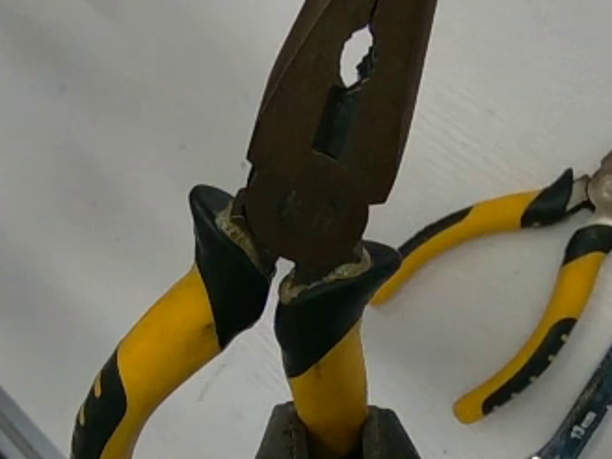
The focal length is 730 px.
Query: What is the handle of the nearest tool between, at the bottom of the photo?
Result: The dark gripper jaws
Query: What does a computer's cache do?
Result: It keeps recently or often used data close at hand so it can be reached faster.
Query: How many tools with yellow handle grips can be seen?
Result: There are two tools with yellow handle grips.
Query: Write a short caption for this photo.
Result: Gripper holding worn yellow-and-black pliers
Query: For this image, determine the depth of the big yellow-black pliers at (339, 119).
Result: About 4.0 inches
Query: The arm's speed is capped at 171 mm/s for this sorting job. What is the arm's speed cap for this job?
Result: The arm's speed is capped at 171 mm/s.
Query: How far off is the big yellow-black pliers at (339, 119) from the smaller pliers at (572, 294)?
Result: About 7.7 inches
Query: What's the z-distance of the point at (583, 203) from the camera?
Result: About 11.0 inches
